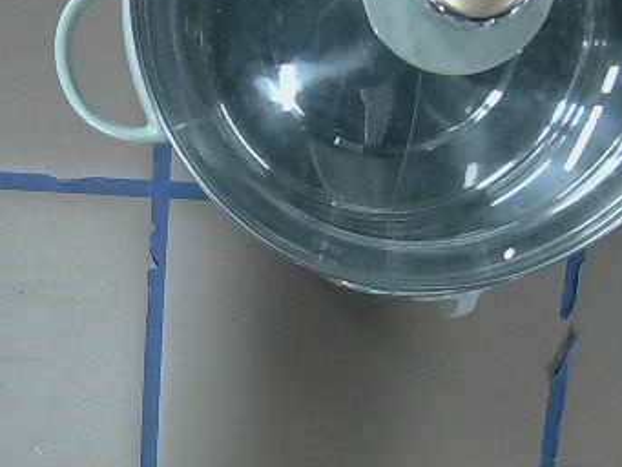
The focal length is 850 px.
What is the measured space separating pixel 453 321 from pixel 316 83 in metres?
0.165

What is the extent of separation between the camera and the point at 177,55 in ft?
1.165

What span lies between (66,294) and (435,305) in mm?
215

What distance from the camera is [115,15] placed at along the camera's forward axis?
1.544ft

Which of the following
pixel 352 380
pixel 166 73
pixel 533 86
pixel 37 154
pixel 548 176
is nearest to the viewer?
pixel 166 73

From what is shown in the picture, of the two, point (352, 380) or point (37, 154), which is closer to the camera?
point (37, 154)

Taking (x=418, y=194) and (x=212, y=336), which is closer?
(x=418, y=194)

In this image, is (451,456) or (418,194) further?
(451,456)

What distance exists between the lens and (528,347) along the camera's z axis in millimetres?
514

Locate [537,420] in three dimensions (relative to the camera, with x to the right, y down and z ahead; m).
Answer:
(0.134, 0.112, 0.520)

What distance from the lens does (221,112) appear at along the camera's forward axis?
399 mm

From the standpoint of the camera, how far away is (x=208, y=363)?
0.499 meters

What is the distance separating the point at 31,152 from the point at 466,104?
0.238 meters

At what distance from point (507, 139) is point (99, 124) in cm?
19.7

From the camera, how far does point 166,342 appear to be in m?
0.495

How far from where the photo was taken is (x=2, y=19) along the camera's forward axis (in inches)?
18.30

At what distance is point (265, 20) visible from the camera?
0.438m

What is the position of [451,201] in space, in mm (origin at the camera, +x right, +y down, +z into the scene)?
(67, -15, 423)

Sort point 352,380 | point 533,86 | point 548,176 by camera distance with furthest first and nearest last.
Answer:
point 352,380 > point 533,86 > point 548,176

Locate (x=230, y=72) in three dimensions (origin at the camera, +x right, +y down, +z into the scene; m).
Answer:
(-0.040, -0.080, 0.427)

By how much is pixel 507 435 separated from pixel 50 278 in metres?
0.288

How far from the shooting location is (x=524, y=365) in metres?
0.516

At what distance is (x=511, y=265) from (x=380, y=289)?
5.7cm
